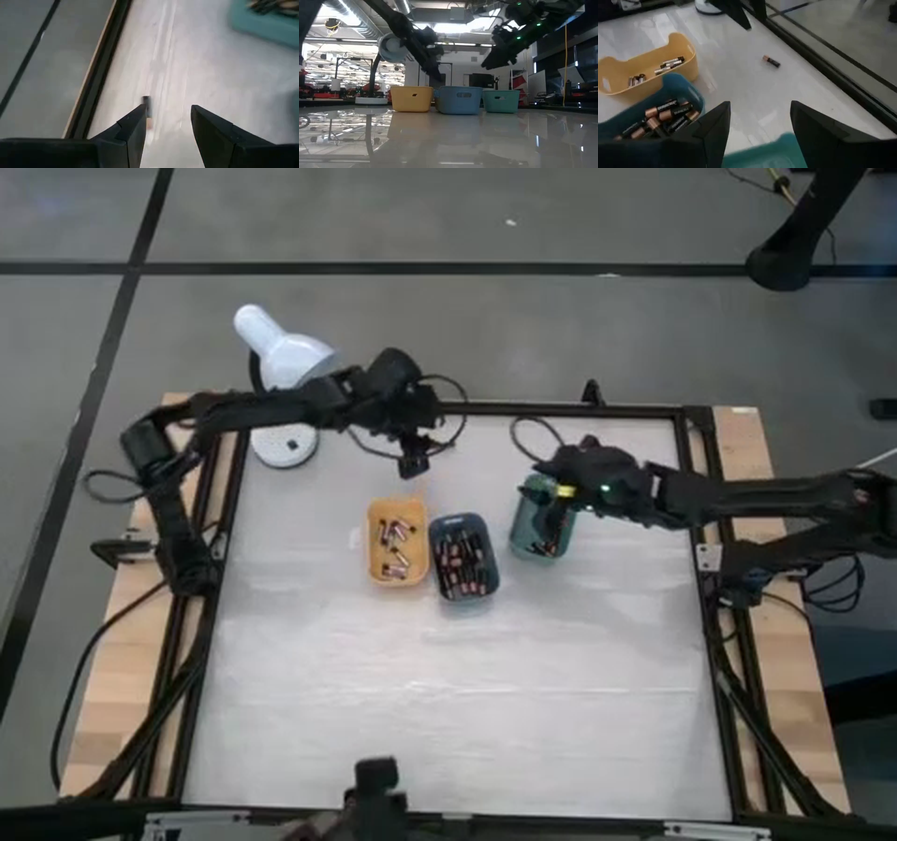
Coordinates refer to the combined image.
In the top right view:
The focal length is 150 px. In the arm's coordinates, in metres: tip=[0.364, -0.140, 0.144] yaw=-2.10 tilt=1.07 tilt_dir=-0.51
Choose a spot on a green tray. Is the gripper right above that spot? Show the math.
Green tray: at (775, 151)
Where the gripper would land: (756, 163)
Offset right in the picture ≈ 0.028 m
Offset up in the picture ≈ 0.014 m
Picture right, in the arm's axes = (cos(yaw), sin(yaw)) = (cos(-2.10), sin(-2.10)) = (-0.505, -0.863)
Picture up, in the arm's axes = (-sin(yaw), cos(yaw)) = (0.863, -0.505)
Move = offset right × picture right + offset up × picture up = 0.028 × (-0.505, -0.863) + 0.014 × (0.863, -0.505) = (-0.002, -0.031) m
New position = tip + move = (0.364, -0.140) + (-0.002, -0.031) = (0.362, -0.171) m
Distance to move = √((-0.002)² + (-0.031)²) = 0.031 m
Lined up (within 0.02 m)? 0.031 ≥ 0.02, so no
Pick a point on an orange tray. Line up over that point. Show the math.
Orange tray: at (668, 63)
Where the gripper would land: (756, 163)
Offset right in the picture ≈ -0.176 m
Offset up in the picture ≈ 0.181 m
Picture right, in the arm's axes = (cos(yaw), sin(yaw)) = (cos(-2.10), sin(-2.10)) = (-0.505, -0.863)
Picture up, in the arm's axes = (-sin(yaw), cos(yaw)) = (0.863, -0.505)
Move = offset right × picture right + offset up × picture up = -0.176 × (-0.505, -0.863) + 0.181 × (0.863, -0.505) = (0.245, 0.060) m
New position = tip + move = (0.364, -0.140) + (0.245, 0.060) = (0.609, -0.080) m
Distance to move = √(0.245² + 0.060²) = 0.252 m
Already lined up (within 0.02 m)? 0.252 ≥ 0.02, so no
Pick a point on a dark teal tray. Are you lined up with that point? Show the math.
Dark teal tray: at (675, 89)
Where the gripper would land: (756, 163)
Offset right in the picture ≈ -0.133 m
Offset up in the picture ≈ 0.102 m
Picture right, in the arm's axes = (cos(yaw), sin(yaw)) = (cos(-2.10), sin(-2.10)) = (-0.505, -0.863)
Picture up, in the arm's axes = (-sin(yaw), cos(yaw)) = (0.863, -0.505)
Move = offset right × picture right + offset up × picture up = -0.133 × (-0.505, -0.863) + 0.102 × (0.863, -0.505) = (0.155, 0.063) m
New position = tip + move = (0.364, -0.140) + (0.155, 0.063) = (0.519, -0.077) m
Distance to move = √(0.155² + 0.063²) = 0.167 m
Lined up (within 0.02 m)? 0.167 ≥ 0.02, so no
